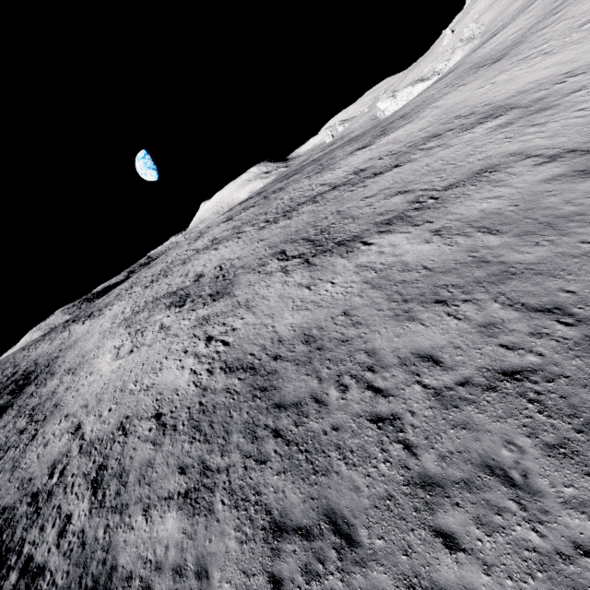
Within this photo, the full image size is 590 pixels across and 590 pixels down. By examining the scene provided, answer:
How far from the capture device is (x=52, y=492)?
47.3 ft

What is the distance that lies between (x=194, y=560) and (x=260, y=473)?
8.96 ft

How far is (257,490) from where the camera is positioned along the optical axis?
923 centimetres

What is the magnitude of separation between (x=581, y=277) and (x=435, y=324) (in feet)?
16.0

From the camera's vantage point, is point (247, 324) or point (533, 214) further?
point (247, 324)

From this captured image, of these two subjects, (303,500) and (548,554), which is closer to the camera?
(548,554)

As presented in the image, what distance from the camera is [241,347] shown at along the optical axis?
16.6 m

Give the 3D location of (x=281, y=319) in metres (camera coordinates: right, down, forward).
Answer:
(-0.77, 1.41, 16.97)

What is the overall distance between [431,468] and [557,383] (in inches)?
160

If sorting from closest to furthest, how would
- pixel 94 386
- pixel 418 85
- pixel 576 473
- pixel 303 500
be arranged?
1. pixel 576 473
2. pixel 303 500
3. pixel 94 386
4. pixel 418 85

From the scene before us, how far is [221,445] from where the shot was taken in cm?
1141

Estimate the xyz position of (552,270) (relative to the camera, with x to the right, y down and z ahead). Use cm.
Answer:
(951, -90, 1089)

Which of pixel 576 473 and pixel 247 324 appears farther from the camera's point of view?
pixel 247 324

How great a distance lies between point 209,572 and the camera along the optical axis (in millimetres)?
7984

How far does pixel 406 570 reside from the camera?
6254 millimetres

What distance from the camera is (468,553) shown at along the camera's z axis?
6.04m

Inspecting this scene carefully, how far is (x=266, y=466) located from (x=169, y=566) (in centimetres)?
374

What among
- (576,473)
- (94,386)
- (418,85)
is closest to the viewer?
(576,473)

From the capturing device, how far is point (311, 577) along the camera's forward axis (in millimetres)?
6875

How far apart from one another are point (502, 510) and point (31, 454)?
1027 inches

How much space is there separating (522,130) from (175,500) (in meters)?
30.6

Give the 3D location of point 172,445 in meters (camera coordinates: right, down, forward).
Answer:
(-5.29, 6.53, 12.77)

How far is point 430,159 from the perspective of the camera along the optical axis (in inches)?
1035
